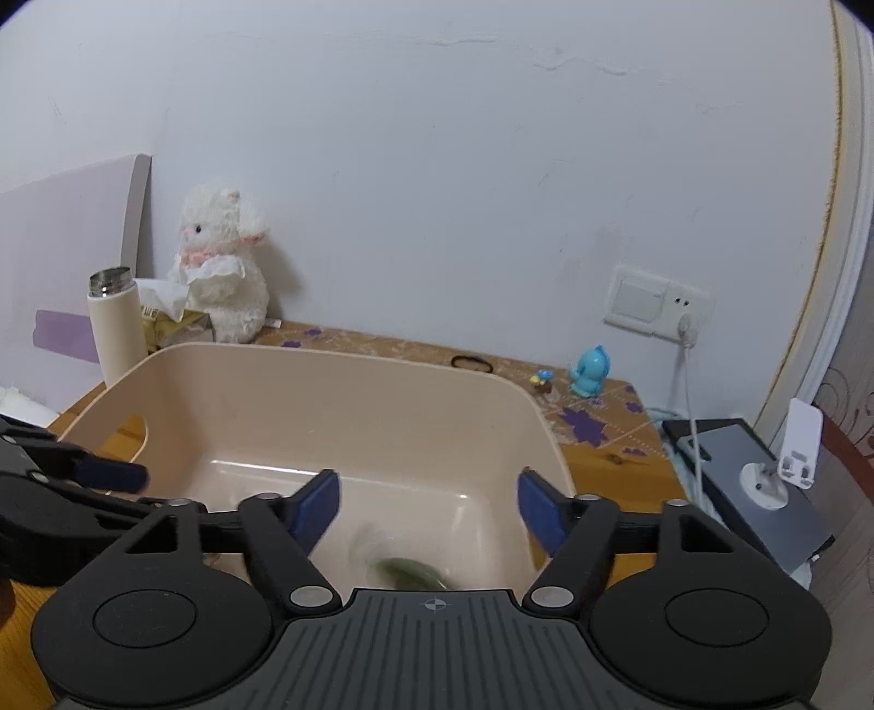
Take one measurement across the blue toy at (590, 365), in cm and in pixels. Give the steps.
True size ~ 7.5 cm
Edge pixels: (579, 396), (599, 345)
Size in pixels = sqrt((599 - 579)**2 + (396 - 345)**2) = 55 px
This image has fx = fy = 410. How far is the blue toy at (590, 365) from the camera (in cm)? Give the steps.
Depth = focal length * true size / size in pixels = 410 * 7.5 / 55 = 55.9 cm
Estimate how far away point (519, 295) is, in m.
0.577
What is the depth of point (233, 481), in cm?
32.2
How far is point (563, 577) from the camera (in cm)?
6.4
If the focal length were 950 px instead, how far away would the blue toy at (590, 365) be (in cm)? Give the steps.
Depth = focal length * true size / size in pixels = 950 * 7.5 / 55 = 129.5 cm
